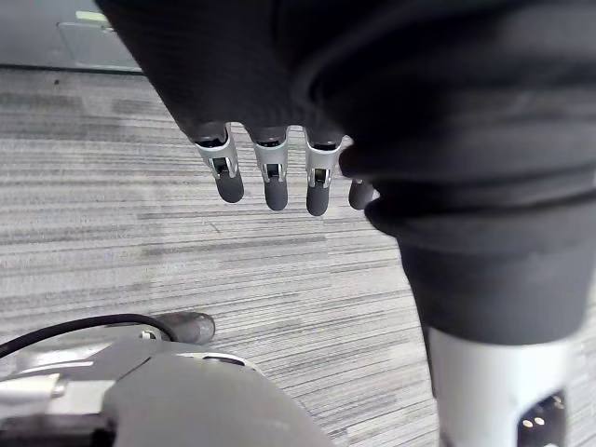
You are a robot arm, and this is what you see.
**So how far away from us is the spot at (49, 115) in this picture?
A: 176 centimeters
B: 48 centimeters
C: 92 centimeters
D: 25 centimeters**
B: 48 centimeters

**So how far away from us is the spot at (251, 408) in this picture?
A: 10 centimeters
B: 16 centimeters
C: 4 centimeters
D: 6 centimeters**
A: 10 centimeters

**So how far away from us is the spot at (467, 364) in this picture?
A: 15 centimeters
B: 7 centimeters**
B: 7 centimeters

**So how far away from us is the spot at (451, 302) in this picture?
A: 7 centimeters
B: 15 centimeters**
A: 7 centimeters

